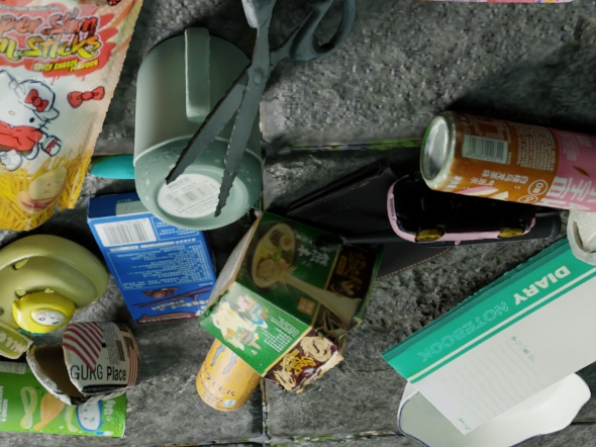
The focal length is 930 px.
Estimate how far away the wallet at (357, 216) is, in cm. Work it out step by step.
Edges: (333, 181), (397, 272)
Actual span ≈ 9.3 cm
Apparent span = √((397 - 333)² + (272 - 181)²) = 111 px
Distance = focal length · actual span / apparent span = 930 · 9.3 / 111 = 77.9 cm
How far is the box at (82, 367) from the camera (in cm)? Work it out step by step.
Edges: (26, 362), (139, 362)
Actual span ≈ 9.9 cm
Apparent span = 139 - 26 = 113 px
Distance = focal length · actual span / apparent span = 930 · 9.9 / 113 = 81.5 cm
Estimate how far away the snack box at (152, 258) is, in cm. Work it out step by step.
Edges: (129, 192), (189, 318)
Actual span ≈ 11.7 cm
Apparent span = √((189 - 129)² + (318 - 192)²) = 140 px
Distance = focal length · actual span / apparent span = 930 · 11.7 / 140 = 77.7 cm
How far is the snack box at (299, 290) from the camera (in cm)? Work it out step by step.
Edges: (326, 231), (255, 373)
Actual span ≈ 13.0 cm
Apparent span = √((326 - 255)² + (373 - 231)²) = 159 px
Distance = focal length · actual span / apparent span = 930 · 13.0 / 159 = 76.0 cm
